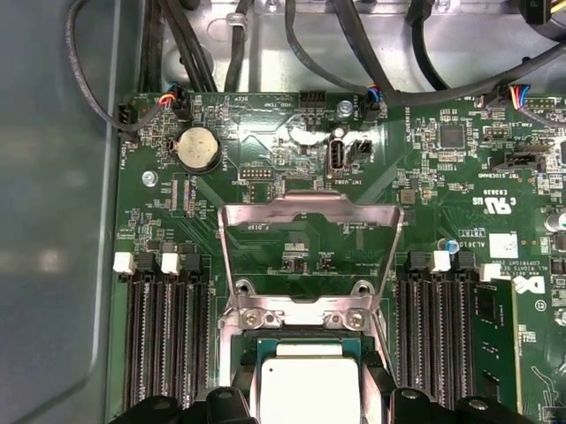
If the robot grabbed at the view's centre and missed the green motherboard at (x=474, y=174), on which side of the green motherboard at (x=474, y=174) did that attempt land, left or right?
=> left
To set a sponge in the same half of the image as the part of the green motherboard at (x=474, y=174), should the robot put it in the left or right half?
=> right
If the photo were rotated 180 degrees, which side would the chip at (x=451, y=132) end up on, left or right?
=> left
